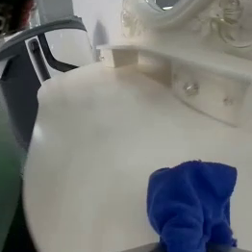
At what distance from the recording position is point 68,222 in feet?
0.47

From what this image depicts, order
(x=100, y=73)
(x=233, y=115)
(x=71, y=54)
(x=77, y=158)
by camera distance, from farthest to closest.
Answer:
(x=71, y=54)
(x=100, y=73)
(x=77, y=158)
(x=233, y=115)

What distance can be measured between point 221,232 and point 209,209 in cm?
2.2

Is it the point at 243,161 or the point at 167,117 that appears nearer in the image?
the point at 243,161

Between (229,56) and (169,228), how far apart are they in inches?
12.41

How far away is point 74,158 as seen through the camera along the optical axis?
0.746ft

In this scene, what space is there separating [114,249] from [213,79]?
0.788 ft

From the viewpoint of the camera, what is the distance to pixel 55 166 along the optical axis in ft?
0.74

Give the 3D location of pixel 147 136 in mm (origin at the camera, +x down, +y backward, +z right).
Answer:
(15, -224, 32)

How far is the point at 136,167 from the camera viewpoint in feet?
0.58

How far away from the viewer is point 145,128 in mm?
241

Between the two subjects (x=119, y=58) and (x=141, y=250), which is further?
(x=119, y=58)

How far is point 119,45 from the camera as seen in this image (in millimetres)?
503

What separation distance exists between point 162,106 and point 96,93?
0.21 m

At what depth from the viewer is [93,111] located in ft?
1.10

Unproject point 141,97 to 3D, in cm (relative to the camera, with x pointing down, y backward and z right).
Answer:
(-6.4, -34.1, 3.3)

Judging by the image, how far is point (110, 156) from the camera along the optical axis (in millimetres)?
209

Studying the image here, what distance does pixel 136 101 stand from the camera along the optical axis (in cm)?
32.9

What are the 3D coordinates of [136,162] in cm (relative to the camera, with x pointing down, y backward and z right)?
(4.6, -18.5, 1.3)

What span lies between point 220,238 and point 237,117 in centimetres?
17.6

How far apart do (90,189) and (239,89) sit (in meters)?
0.23

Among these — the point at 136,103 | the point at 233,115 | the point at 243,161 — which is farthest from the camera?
the point at 136,103

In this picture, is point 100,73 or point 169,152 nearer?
point 169,152
